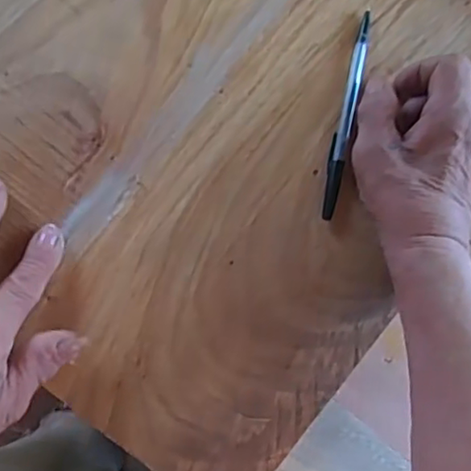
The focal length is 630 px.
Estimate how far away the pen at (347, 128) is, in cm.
44.1
